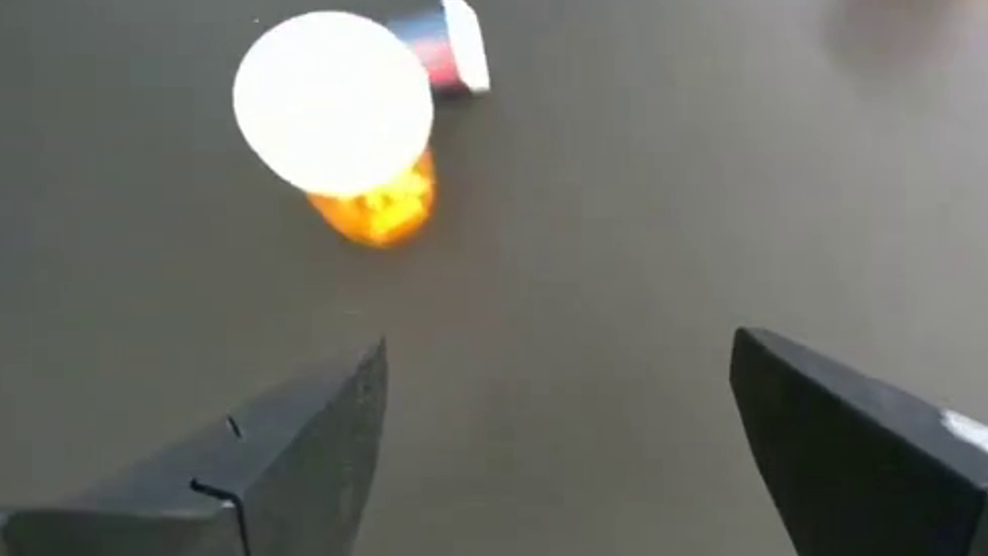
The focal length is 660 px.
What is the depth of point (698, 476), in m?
0.200
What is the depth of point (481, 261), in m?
0.218
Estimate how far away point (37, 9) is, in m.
0.242
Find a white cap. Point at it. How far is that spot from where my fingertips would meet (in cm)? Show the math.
Where the fingertips would meet: pixel (577, 367), depth: about 10.9 cm
White cap: pixel (330, 81), depth: about 16.4 cm
Forward = object depth - fingertip depth = 16.4 - 10.9 = 5.5 cm
Right of the fingertips: about -5.6 cm
Down from the fingertips: about -6.2 cm
Distance = sqrt(forward^2 + right^2 + down^2) = sqrt(5.5^2 + (-5.6)^2 + (-6.2)^2) = 10.0 cm
